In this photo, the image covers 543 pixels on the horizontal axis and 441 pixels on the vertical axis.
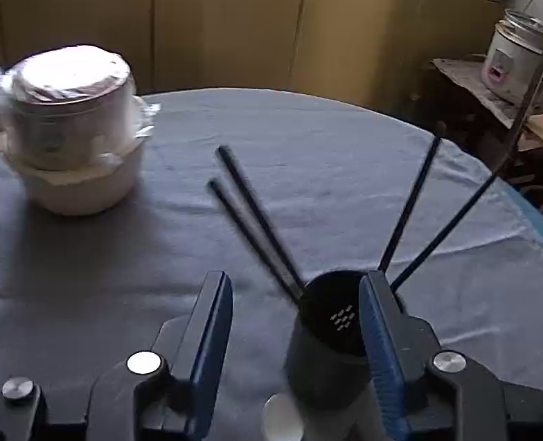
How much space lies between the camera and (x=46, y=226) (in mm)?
441

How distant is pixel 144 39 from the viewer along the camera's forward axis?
1.043 m

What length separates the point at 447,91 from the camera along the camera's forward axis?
1383mm

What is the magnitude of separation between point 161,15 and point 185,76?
203 mm

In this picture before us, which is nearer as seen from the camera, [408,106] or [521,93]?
[521,93]

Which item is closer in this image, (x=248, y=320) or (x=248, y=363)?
(x=248, y=363)

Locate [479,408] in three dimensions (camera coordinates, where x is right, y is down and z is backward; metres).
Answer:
(0.037, 0.035, -0.066)

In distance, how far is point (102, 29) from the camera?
0.981 metres

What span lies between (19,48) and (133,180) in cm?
79.1

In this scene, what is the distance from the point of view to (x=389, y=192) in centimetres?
56.0

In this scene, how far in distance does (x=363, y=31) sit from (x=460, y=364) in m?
1.327

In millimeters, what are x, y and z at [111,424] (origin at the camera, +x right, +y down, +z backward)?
(-29, 38, -68)

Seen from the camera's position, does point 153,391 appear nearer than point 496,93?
Yes

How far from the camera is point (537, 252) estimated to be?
50.1 centimetres

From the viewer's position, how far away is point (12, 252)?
0.406 metres

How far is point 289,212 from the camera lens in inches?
20.08

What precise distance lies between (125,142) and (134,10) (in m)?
0.749

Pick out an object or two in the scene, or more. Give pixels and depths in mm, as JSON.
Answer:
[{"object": "grey tablecloth", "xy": [50, 289], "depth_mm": 385}, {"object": "black utensil holder", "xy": [327, 356], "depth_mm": 277}]
